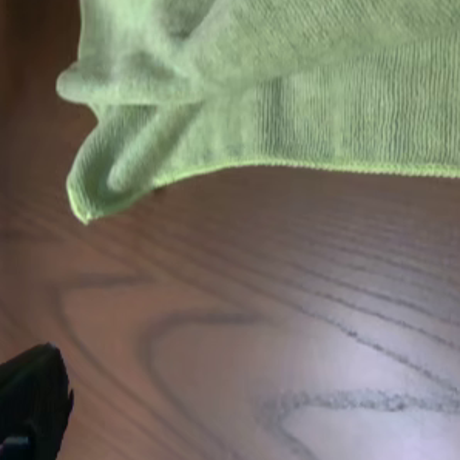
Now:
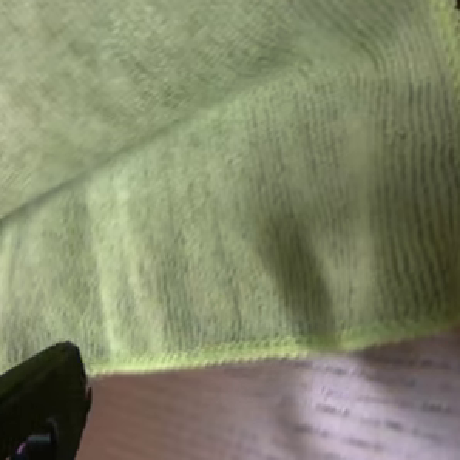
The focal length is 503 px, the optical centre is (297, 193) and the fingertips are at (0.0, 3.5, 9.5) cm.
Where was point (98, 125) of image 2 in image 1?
[399, 27]
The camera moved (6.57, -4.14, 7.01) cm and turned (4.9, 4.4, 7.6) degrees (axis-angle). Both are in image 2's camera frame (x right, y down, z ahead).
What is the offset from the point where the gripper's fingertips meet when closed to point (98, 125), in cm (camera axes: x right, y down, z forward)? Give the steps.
Match in image 1: (399, 27)
Lens distortion: small
Without the rotation = (399, 27) rotated by (-4.9, -4.4, -7.6) degrees = (338, 66)
Disparity in x = 338 − 98 = 240 px
Pixels from centre = 338 − 297 = 41 px
Depth = (focal length × move right − pixels from centre × move ahead) ÷ disparity = (503 × 6.57 − 41 × 7.01) ÷ 240 = (3304.71 − 287.41) ÷ 240 = 3017.3 ÷ 240 = 12.6 cm
Right of the camera = (x − centre x) × depth ÷ focal length = (98 − 297) × 12.6 ÷ 503 = -5.0 cm
Down from the camera = (y − centre y) × depth ÷ focal length = (125 − 193) × 12.6 ÷ 503 = -1.7 cm
From the fingertips = (right, down, depth) − fingertips = (-5.0, -1.7, 12.6) − (0.0, 3.5, 9.5) = (-5.0, -5.2, 3.1) cm
Would the fingertips close on that exact spot? no
